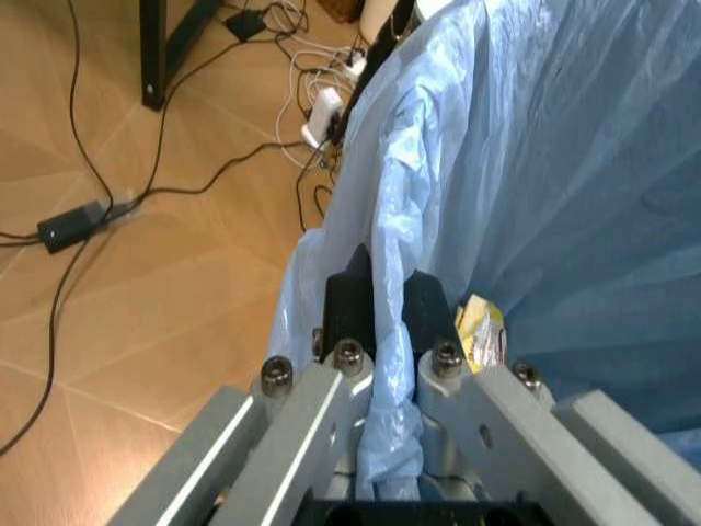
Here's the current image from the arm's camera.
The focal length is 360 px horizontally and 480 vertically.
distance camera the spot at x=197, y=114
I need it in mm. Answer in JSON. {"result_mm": 1143}
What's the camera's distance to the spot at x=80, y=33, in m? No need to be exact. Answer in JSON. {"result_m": 1.10}
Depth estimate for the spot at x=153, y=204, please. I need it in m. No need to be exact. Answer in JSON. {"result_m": 0.94}
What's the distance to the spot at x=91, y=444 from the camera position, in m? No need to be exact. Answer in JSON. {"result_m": 0.67}
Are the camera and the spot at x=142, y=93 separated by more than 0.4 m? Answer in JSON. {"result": true}
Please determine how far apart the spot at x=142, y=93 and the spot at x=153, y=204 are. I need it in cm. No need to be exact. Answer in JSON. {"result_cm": 29}
